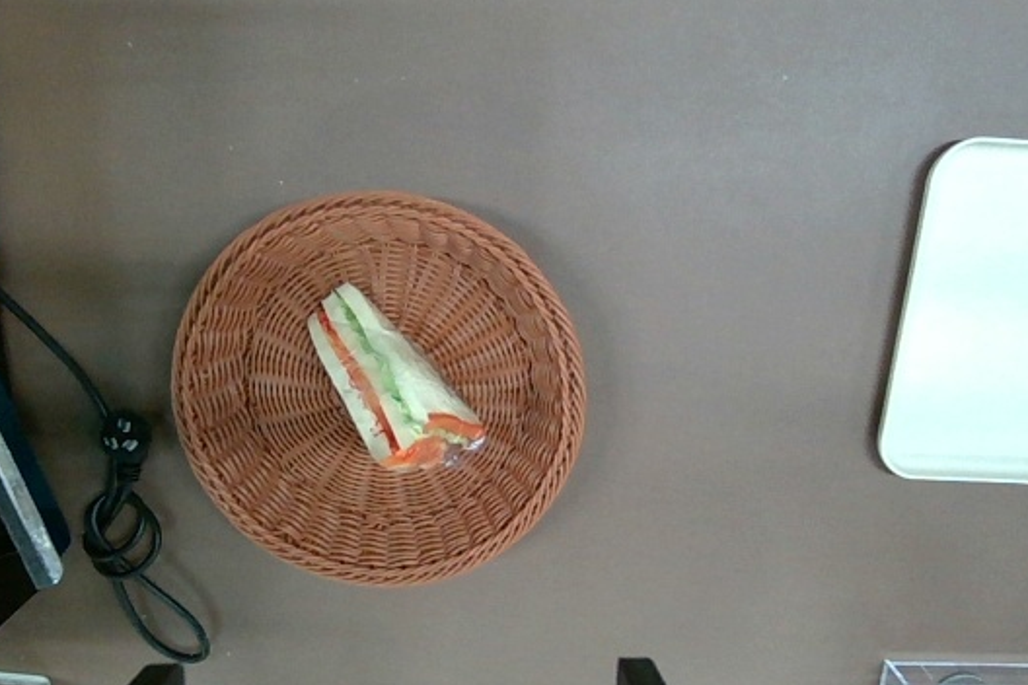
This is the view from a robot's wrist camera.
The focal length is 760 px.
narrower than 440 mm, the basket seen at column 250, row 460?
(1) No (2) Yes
(2)
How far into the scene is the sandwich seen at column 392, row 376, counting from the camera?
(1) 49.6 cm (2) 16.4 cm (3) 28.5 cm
(1)
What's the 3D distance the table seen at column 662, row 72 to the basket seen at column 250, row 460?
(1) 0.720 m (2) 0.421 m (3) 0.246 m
(2)
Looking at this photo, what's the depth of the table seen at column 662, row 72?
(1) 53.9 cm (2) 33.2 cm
(1)
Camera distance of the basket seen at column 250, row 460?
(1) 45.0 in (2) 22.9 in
(2)
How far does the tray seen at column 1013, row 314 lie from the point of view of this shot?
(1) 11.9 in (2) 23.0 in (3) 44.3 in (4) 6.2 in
(2)
